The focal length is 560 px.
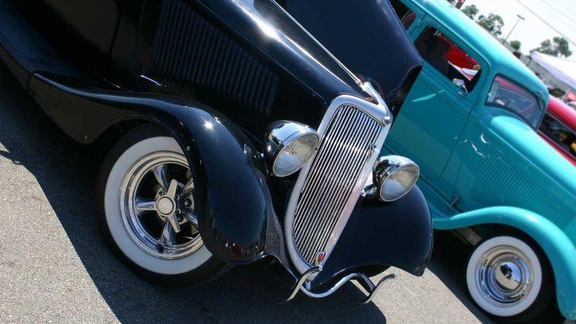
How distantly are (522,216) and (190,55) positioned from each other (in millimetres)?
3173

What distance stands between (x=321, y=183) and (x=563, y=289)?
259 centimetres

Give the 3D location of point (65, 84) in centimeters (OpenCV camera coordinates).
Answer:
(-124, -44, 319)

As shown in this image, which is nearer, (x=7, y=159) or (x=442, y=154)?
(x=7, y=159)

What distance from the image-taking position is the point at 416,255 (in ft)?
11.3

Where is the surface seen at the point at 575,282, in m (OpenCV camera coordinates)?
(2.25, 0.95, 4.35)

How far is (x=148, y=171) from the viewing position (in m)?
2.82

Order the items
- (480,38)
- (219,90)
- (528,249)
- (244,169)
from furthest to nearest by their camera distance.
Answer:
(480,38)
(528,249)
(219,90)
(244,169)

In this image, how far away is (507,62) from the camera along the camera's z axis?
5.56m

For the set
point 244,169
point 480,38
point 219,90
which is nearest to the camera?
point 244,169

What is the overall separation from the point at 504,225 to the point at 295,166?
296 centimetres

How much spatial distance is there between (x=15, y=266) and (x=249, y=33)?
160 cm

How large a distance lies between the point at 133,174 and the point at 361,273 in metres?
1.36

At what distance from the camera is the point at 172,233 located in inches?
110

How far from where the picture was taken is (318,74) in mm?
2983

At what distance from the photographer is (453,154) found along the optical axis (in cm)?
540

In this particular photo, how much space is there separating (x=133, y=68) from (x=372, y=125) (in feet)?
4.89

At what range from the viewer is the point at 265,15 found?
3.18 metres

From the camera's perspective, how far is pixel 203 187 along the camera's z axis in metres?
2.43

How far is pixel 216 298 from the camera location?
301 centimetres

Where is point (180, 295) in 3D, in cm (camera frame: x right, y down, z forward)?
(-54, 67, 285)

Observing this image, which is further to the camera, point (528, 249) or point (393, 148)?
point (393, 148)

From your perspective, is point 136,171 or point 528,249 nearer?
point 136,171
